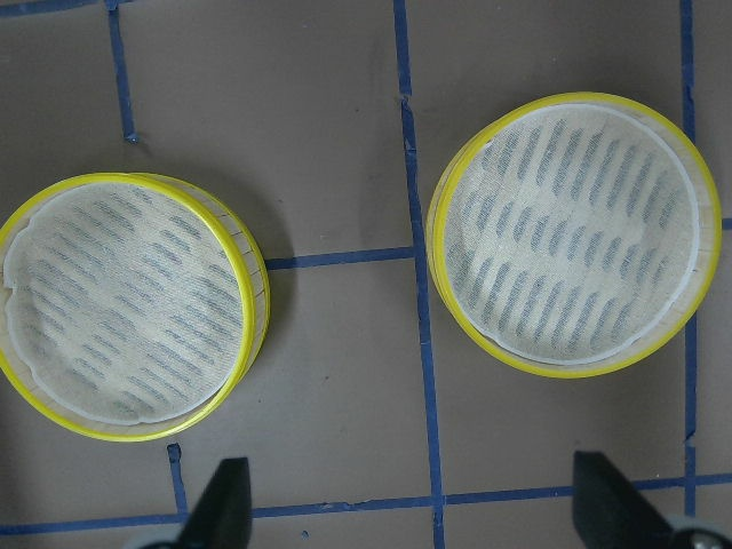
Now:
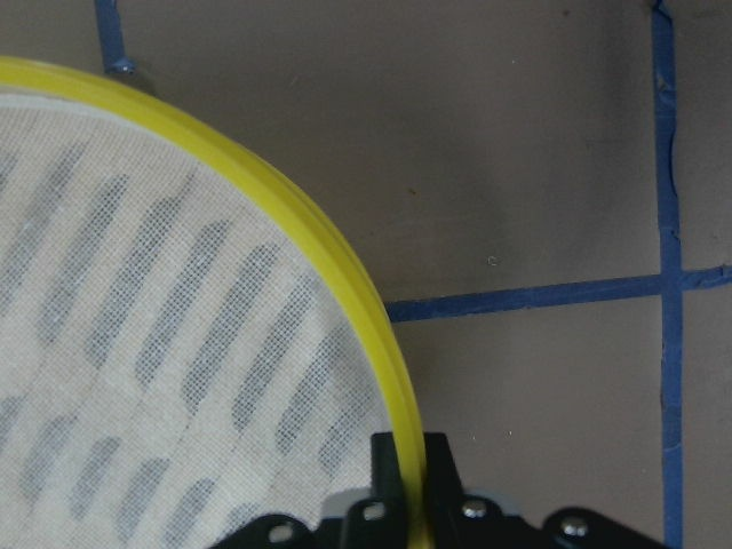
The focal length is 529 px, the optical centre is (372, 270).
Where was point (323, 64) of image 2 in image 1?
[233, 136]
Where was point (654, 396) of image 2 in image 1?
[414, 313]
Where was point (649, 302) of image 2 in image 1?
[408, 261]
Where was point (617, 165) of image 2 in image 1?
[386, 188]
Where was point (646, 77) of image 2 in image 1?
[400, 142]
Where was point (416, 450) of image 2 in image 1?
moved
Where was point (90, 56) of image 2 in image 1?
[118, 132]
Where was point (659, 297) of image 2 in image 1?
[413, 259]
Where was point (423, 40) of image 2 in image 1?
[283, 124]
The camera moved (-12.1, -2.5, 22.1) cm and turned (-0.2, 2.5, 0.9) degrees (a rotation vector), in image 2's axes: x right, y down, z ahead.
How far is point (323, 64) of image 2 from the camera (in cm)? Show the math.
Same point in image 1: (233, 136)
Lens distortion: small
Without the rotation = (233, 136) rotated by (0.2, -2.5, -0.9) degrees = (206, 135)
Disparity in x = 206 − 323 = -117 px
Pixels from centre = 206 − 372 = -166 px
Depth = (focal length × move right − pixels from centre × move ahead) / disparity = (529 × (-12.1) − (-166) × 22.1) / (-117) = (-6400.9 − (-3668.6)) / (-117) = -2732.3 / (-117) = 23.4 cm
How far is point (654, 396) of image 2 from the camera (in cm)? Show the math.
Same point in image 1: (414, 313)
Lens distortion: small
Without the rotation = (414, 313) rotated by (0.2, -2.5, -0.9) degrees = (391, 311)
Disparity in x = 391 − 654 = -263 px
Pixels from centre = 391 − 372 = 19 px
Depth = (focal length × move right − pixels from centre × move ahead) / disparity = (529 × (-12.1) − 19 × 22.1) / (-263) = (-6400.9 − 419.9) / (-263) = -6820.8 / (-263) = 25.9 cm
